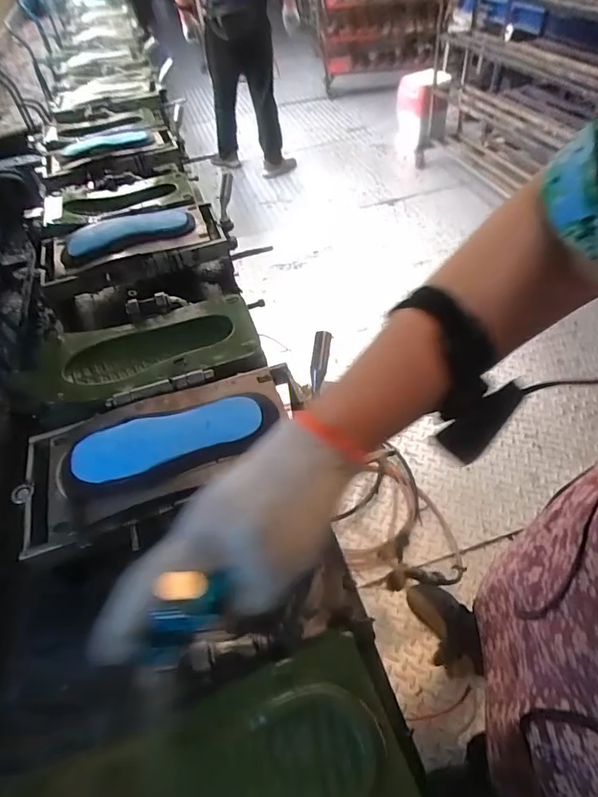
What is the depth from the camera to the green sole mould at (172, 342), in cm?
78.1
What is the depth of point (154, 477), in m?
0.61
